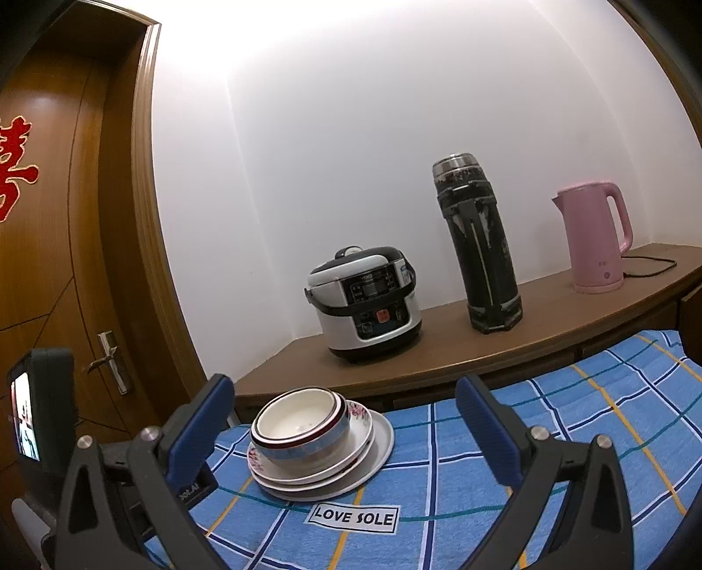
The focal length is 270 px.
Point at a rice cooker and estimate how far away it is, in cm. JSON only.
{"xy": [367, 302], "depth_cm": 47.3}
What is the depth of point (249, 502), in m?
0.248
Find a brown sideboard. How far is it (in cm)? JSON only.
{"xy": [549, 315], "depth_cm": 39.4}
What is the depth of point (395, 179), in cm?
72.0
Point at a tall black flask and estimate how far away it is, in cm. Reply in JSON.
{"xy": [478, 245], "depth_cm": 39.5}
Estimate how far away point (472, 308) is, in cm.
47.2
